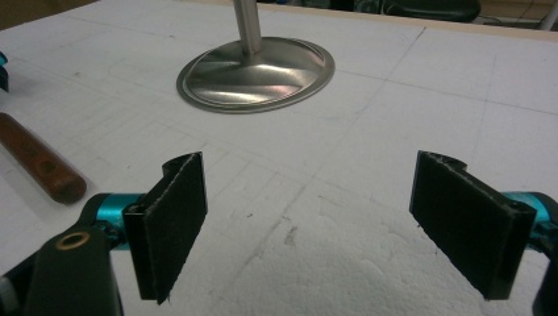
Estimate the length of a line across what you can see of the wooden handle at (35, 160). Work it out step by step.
Physical span ≈ 1.7 cm
Edge pixels: (27, 169), (48, 148)
Span in the image = √((48 − 27)² + (169 − 148)²) = 30 px
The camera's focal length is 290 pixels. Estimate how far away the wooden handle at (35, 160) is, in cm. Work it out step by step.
Distance from the camera = focal length × physical span ÷ span in the image = 290 × 1.7 ÷ 30 = 16.4 cm
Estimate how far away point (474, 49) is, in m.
0.263
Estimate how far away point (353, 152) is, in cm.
17.8
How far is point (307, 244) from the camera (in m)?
0.136
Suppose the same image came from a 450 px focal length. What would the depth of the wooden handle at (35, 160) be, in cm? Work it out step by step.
Distance from the camera = focal length × physical span ÷ span in the image = 450 × 1.7 ÷ 30 = 25.5 cm
